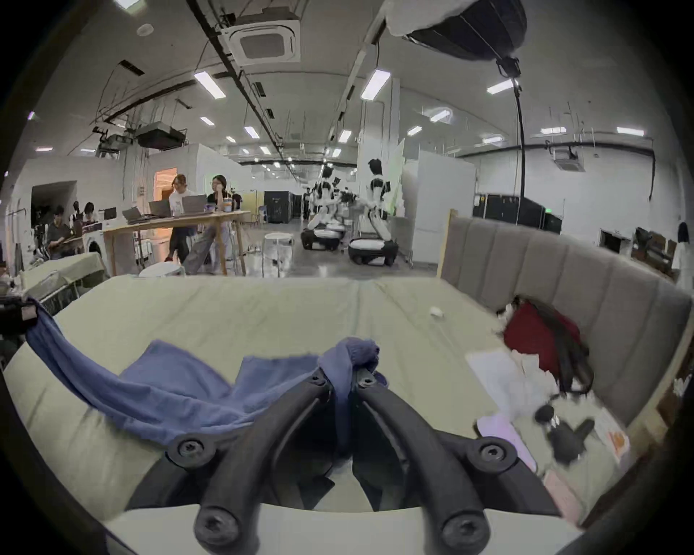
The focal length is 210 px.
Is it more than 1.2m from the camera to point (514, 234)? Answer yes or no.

no

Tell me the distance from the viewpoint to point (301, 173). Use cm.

The z-distance from the camera to point (301, 173) is 775.7cm.

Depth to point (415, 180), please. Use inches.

Point (415, 180) is at a depth of 108.4in.

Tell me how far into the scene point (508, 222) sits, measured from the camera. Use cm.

Relative to the camera, point (508, 222) sits at a depth of 293.7cm.

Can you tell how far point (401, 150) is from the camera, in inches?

The camera sees point (401, 150) at a depth of 118.9in.

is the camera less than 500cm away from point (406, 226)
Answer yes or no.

yes

